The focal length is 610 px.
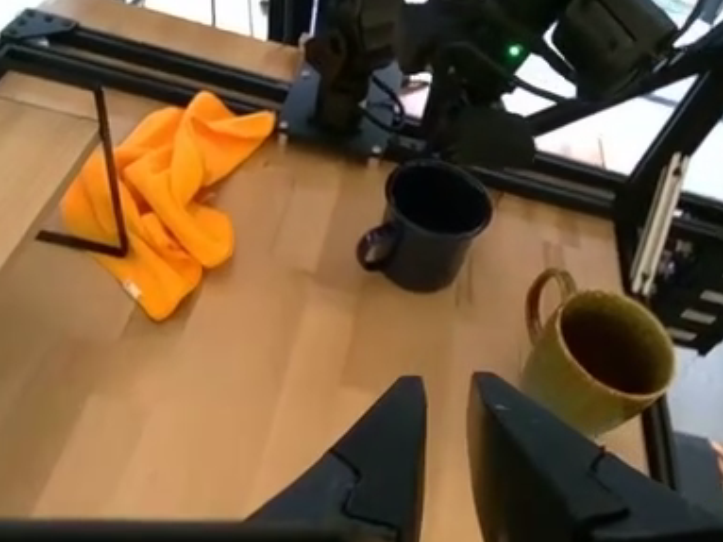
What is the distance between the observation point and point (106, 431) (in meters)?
0.461

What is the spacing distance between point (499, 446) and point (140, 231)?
511 mm

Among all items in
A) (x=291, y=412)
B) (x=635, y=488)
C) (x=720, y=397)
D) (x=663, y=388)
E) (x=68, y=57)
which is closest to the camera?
(x=635, y=488)

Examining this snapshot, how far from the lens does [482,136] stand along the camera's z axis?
0.485 m

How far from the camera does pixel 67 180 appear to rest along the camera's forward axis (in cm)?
42.2

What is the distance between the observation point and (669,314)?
0.800 meters

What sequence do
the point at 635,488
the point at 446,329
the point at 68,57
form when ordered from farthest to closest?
the point at 68,57 > the point at 446,329 > the point at 635,488

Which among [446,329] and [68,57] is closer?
[446,329]

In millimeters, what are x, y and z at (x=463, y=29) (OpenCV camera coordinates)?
(78, -182, 466)

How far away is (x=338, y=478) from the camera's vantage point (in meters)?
0.068

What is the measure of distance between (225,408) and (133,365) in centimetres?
8.4

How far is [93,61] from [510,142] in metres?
0.499

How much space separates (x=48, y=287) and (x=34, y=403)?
0.111 m

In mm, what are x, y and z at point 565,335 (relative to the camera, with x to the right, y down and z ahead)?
(175, 55, 512)

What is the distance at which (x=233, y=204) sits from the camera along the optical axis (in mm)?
633

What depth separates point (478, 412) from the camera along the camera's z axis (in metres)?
0.098

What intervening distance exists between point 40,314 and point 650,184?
0.636 meters

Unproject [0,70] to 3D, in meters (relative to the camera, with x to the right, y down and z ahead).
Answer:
(-0.385, -0.214, 0.679)

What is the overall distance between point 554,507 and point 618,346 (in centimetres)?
48.4

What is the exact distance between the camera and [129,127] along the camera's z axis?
2.201ft

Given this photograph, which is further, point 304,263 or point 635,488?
point 304,263

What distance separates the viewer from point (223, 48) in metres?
0.793

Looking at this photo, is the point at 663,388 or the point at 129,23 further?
the point at 129,23
